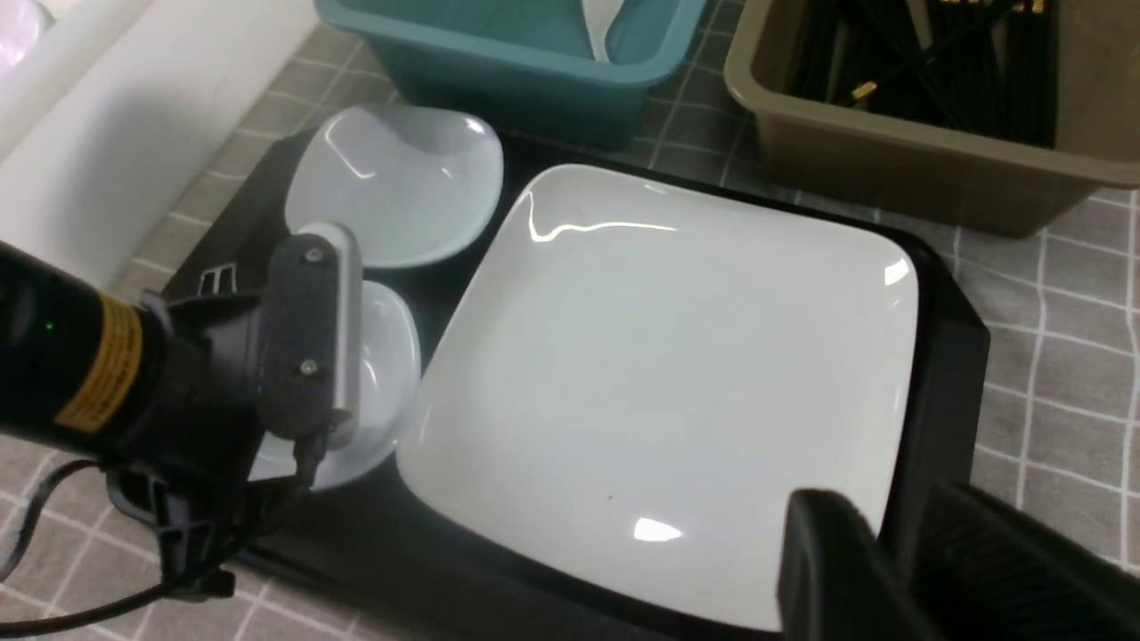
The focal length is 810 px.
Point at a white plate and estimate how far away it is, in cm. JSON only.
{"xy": [666, 379], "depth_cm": 43.7}
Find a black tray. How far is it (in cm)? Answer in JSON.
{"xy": [366, 546], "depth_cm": 40.0}
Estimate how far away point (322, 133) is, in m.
0.51
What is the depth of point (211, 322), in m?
0.31
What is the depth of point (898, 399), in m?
0.41
